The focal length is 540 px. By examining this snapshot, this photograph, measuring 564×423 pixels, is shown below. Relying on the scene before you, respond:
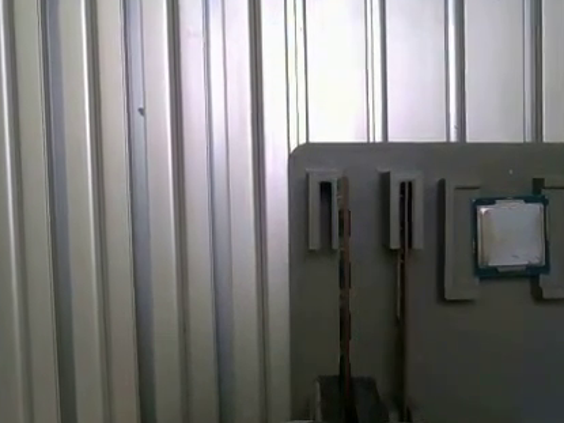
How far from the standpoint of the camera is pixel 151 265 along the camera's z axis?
0.267 metres

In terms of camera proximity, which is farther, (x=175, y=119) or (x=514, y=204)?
(x=175, y=119)

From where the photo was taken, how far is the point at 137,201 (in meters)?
0.267

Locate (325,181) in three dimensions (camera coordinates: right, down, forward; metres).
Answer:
(0.020, -0.014, 0.249)

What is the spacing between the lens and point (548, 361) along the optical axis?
0.837ft

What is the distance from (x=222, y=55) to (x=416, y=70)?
0.095 meters

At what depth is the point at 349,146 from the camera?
0.840 ft

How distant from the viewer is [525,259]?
0.244m

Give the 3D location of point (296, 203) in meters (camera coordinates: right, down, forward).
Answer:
(0.007, -0.004, 0.257)

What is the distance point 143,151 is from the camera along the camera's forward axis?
0.267m

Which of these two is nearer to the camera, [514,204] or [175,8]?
[514,204]

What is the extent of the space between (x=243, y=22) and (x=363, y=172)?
0.306ft

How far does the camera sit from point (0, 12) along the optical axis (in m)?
0.268

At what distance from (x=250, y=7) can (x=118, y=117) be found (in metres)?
0.084

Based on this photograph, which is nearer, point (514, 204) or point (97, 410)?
point (514, 204)

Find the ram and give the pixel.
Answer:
(343, 278)

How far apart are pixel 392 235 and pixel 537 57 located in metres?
0.116

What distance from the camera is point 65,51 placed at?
0.877ft
